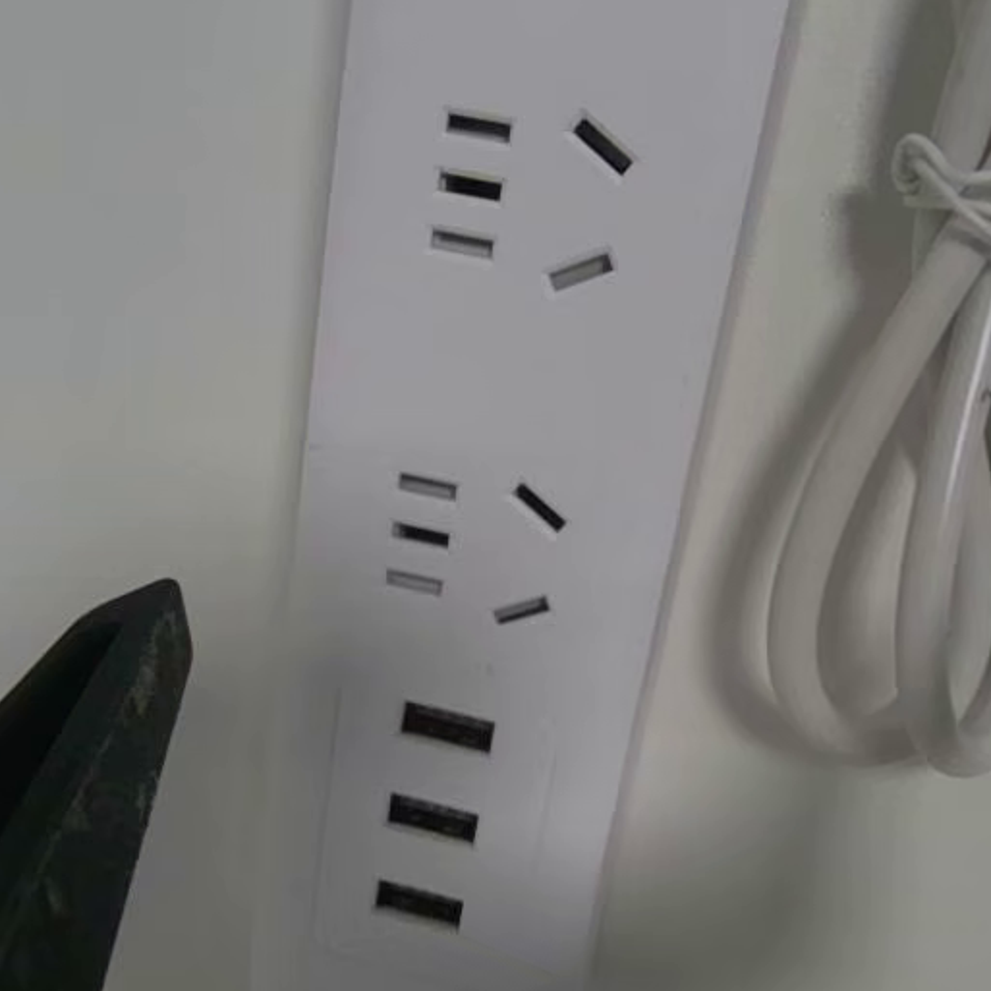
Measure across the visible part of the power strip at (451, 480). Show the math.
Real span ≈ 4.8 cm
Opposite edges: (303, 464), (679, 505)
Span in pixels = sqrt((679 - 303)^2 + (505 - 464)^2) = 378 px
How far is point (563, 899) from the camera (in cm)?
17.4
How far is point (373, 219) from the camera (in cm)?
14.6
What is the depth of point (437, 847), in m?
0.174
